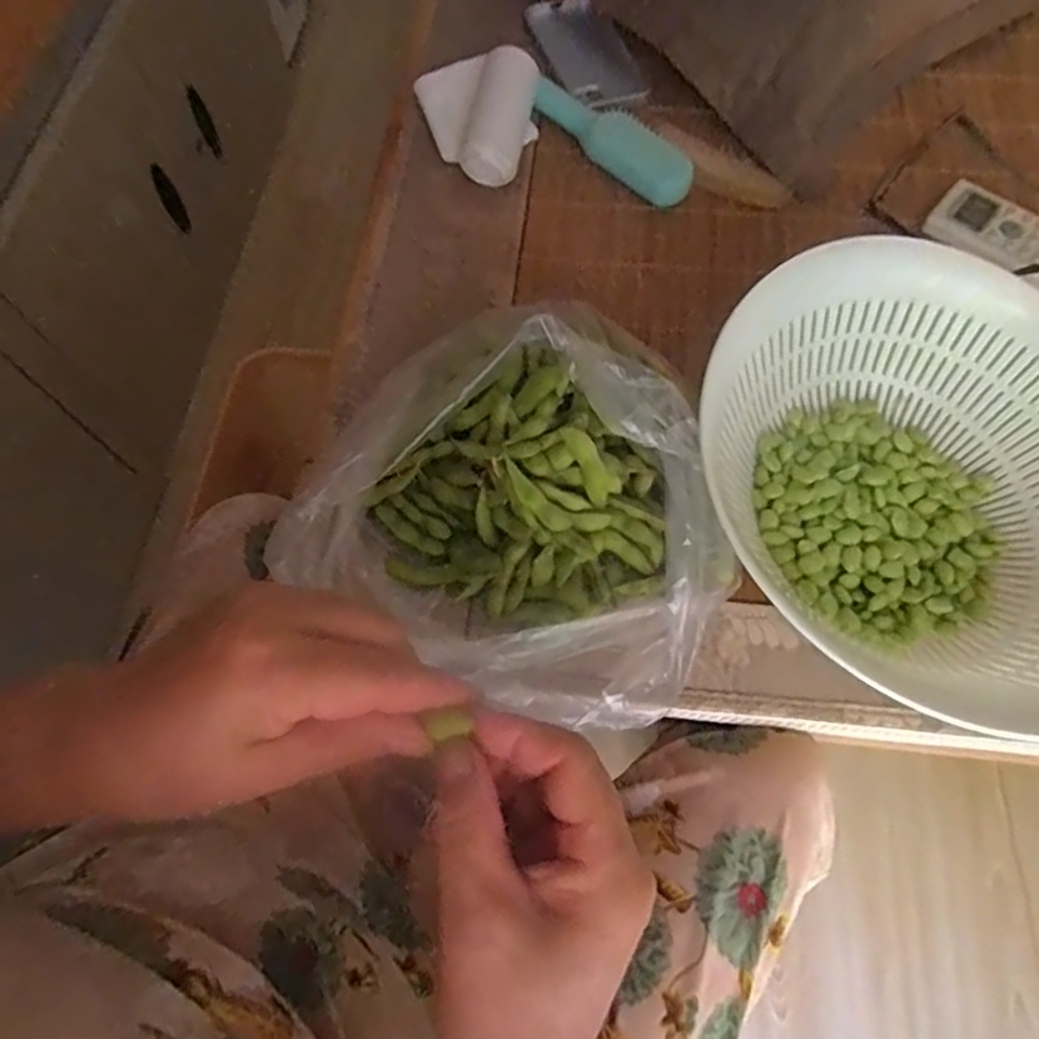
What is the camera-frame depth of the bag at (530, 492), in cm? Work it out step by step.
Edge pixels: (365, 404), (716, 612)
True size parallel to the image plane ≈ 23.9 cm
Size in pixels = √((716 - 365)² + (612 - 404)²) = 408 px
Focal length ≈ 710 px
Distance from the camera = focal length × true size / size in pixels = 710 × 23.9 / 408 = 41.6 cm
